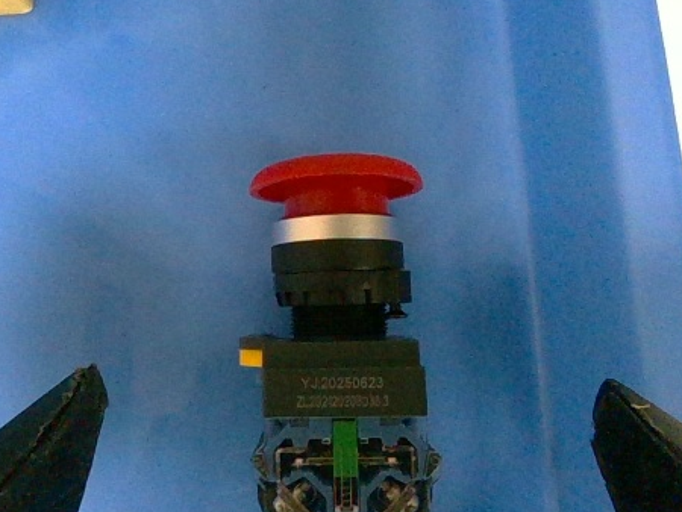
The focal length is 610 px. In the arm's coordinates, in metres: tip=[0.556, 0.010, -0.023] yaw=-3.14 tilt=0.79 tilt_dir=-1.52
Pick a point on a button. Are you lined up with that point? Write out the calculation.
Button: pixel (334, 376)
Spot straight below the gripper: (332, 379)
Offset right in the picture ≈ 0.001 m
Offset up in the picture ≈ 0.000 m
Picture right, in the arm's axes = (cos(yaw), sin(yaw)) = (cos(-3.14), sin(-3.14)) = (-1.000, -0.002)
Picture up, in the arm's axes = (-sin(yaw), cos(yaw)) = (0.002, -1.000)
Move = offset right × picture right + offset up × picture up = 0.001 × (-1.000, -0.002) + 0.000 × (0.002, -1.000) = (-0.001, 0.000) m
Goal = tip + move = (0.556, 0.010) + (-0.001, 0.000) = (0.555, 0.010) m
Length of the move = √((-0.001)² + 0.000²) = 0.001 m
Lined up (within 0.02 m)? 0.001 < 0.02, so yes
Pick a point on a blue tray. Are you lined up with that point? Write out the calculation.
Blue tray: pixel (105, 255)
Spot straight below the gripper: (332, 379)
Offset right in the picture ≈ -0.057 m
Offset up in the picture ≈ 0.031 m
Picture right, in the arm's axes = (cos(yaw), sin(yaw)) = (cos(-3.14), sin(-3.14)) = (-1.000, -0.002)
Picture up, in the arm's axes = (-sin(yaw), cos(yaw)) = (0.002, -1.000)
Move = offset right × picture right + offset up × picture up = -0.057 × (-1.000, -0.002) + 0.031 × (0.002, -1.000) = (0.057, -0.031) m
Goal = tip + move = (0.556, 0.010) + (0.057, -0.031) = (0.613, -0.021) m
Length of the move = √(0.057² + (-0.031)²) = 0.065 m
Lined up (within 0.02 m)? 0.065 ≥ 0.02, so no
